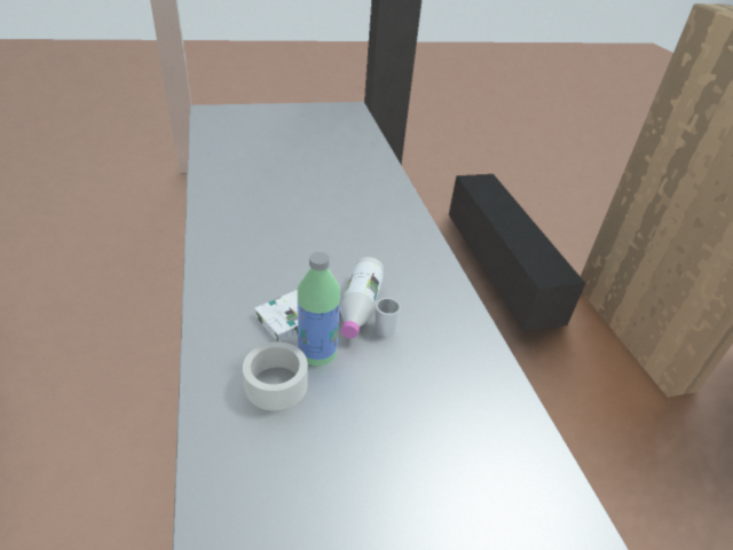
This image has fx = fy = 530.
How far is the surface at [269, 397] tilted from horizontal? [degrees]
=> 90 degrees
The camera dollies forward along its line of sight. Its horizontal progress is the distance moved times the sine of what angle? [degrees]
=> 51 degrees
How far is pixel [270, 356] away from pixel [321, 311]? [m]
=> 0.127 m
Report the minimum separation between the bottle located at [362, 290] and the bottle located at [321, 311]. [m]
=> 0.011 m
